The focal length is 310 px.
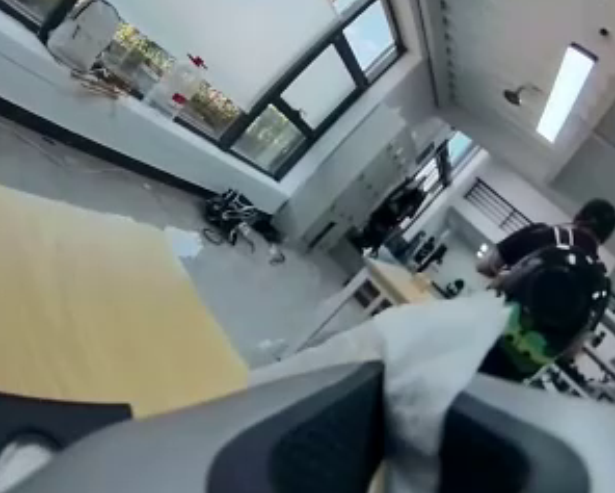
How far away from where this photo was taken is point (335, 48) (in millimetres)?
2500

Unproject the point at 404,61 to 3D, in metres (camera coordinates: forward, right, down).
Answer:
(2.753, 0.931, -1.896)

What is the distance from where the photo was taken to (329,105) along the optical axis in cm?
306.7

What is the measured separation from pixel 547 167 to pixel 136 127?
10.876 feet

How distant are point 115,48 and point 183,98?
1.855ft

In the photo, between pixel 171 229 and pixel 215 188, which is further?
pixel 215 188

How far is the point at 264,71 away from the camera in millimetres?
2391

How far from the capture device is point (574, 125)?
1.640 meters

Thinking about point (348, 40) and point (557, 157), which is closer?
point (557, 157)

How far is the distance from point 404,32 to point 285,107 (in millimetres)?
1323

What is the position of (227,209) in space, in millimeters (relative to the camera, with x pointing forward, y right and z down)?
(2705, -687, -309)

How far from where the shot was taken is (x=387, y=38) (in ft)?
8.778

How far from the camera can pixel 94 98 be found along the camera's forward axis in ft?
5.315

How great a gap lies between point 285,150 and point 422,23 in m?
1.827

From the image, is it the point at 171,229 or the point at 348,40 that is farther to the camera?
the point at 348,40

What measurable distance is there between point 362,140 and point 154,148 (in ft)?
6.171

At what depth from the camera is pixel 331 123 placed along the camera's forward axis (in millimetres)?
3107

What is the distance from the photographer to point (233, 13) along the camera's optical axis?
6.070 ft

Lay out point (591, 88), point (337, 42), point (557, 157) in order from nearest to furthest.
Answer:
point (591, 88) → point (557, 157) → point (337, 42)

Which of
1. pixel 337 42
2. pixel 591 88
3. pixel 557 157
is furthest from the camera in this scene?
pixel 337 42

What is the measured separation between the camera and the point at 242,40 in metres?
2.058

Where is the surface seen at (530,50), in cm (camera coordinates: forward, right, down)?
(156.1, 151.3, -135.9)

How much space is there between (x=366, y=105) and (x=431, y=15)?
1080mm
